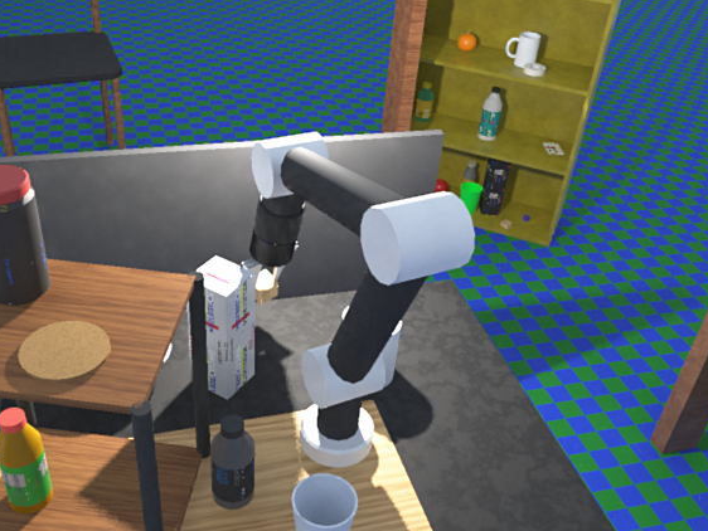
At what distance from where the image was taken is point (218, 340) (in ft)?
3.68

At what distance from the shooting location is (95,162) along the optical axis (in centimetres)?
131.1

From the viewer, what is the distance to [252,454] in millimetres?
984

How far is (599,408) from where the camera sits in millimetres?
2116

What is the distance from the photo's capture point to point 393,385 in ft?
4.07

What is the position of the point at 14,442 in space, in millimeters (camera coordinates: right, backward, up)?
(-407, -908, -212)

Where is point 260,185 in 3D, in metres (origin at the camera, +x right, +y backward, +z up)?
(-0.135, -1.104, 0.114)

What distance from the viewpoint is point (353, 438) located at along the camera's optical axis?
1094 mm

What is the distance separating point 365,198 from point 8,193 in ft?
1.22

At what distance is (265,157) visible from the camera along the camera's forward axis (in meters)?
1.06

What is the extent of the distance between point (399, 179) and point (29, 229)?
2.775ft

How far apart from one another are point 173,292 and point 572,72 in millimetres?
2029

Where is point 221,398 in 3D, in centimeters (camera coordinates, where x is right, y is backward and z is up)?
(-20.5, -118.3, -20.5)

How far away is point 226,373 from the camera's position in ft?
3.77

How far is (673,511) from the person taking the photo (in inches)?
72.97
